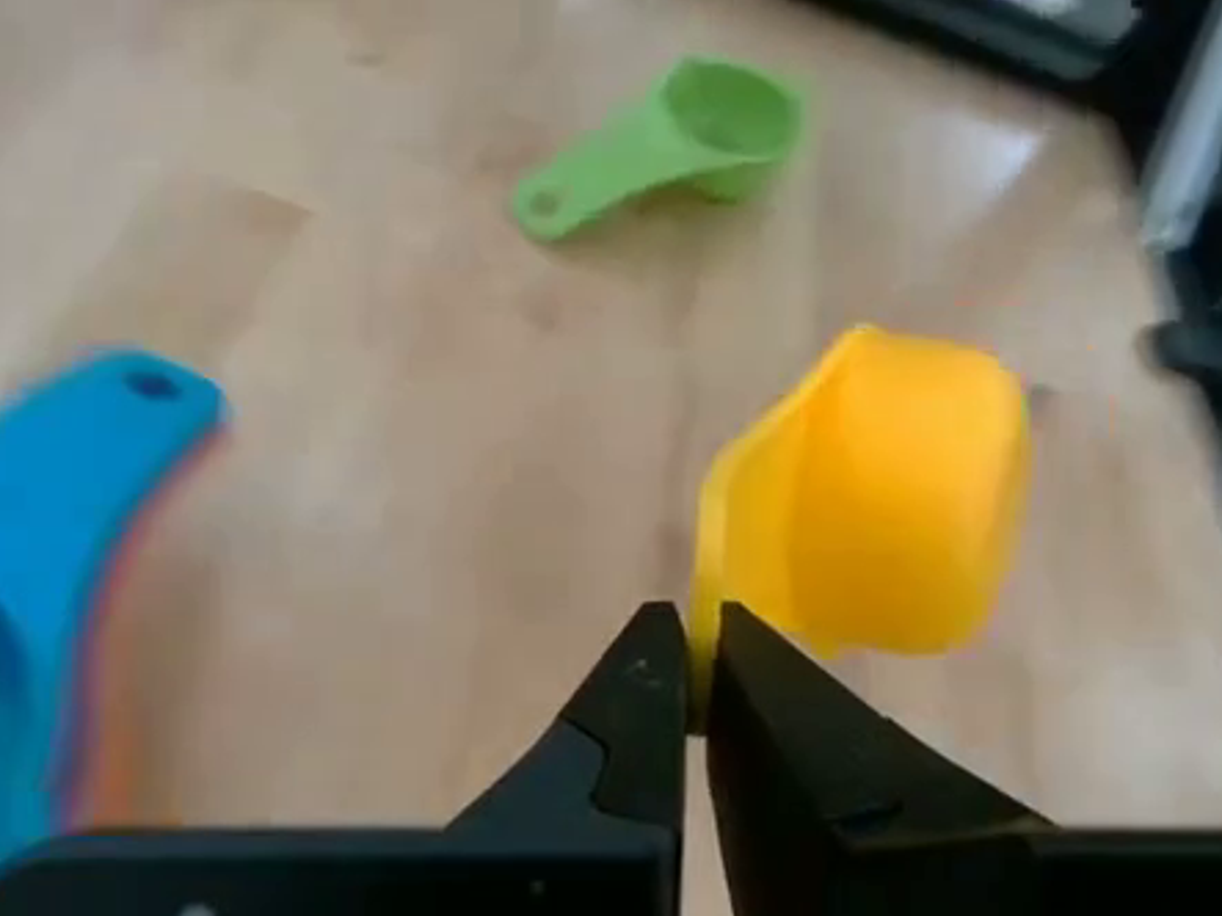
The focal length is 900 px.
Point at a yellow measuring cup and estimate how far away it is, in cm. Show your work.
Pixel: (862, 495)
Edges: (847, 645), (879, 329)
Size in the image = √((879 - 847)² + (645 - 329)²) = 318 px
Physical size ≈ 5.9 cm
Depth = focal length · physical size / size in the image = 900 · 5.9 / 318 = 16.7 cm
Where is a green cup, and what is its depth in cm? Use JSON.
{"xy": [702, 136], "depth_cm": 36.9}
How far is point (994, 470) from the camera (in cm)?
15.8
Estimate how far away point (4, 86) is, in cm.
30.6
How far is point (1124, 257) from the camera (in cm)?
44.9
